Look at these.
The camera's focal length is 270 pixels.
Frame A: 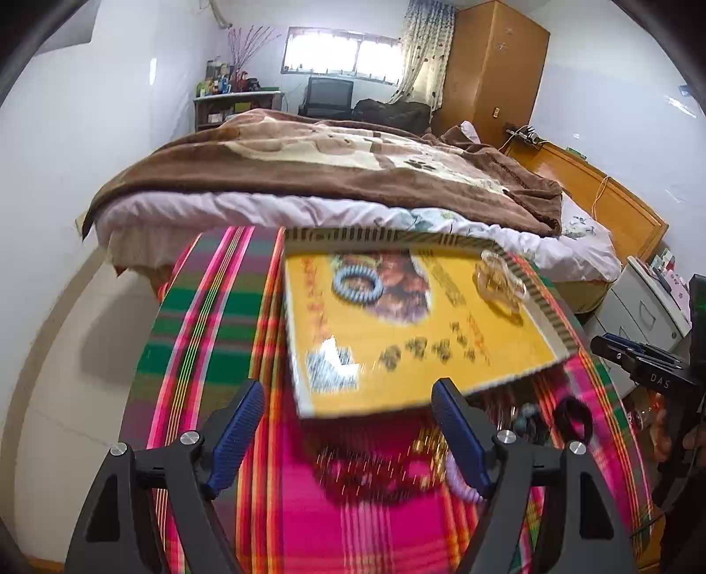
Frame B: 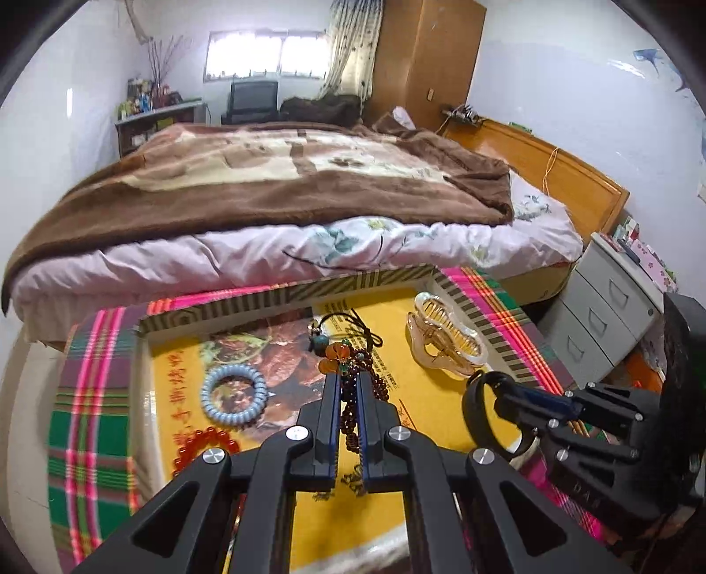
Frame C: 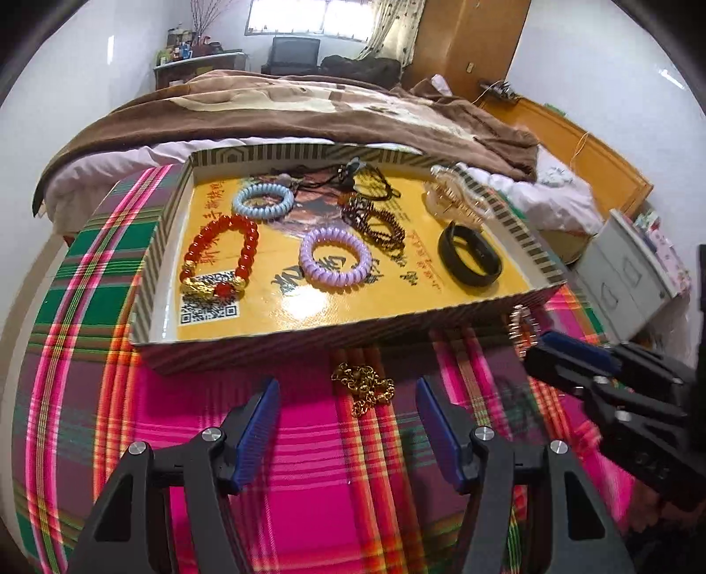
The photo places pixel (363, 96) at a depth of 98.7 cm.
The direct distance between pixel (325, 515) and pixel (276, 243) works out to 17.6 cm.
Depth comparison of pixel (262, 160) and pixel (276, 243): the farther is pixel (262, 160).
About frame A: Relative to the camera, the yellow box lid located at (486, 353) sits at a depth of 25.8 cm.
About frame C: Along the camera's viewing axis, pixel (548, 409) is 15.2 cm out.
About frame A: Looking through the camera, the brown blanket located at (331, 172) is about 69.0 cm away.
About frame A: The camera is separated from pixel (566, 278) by 70.8 cm.
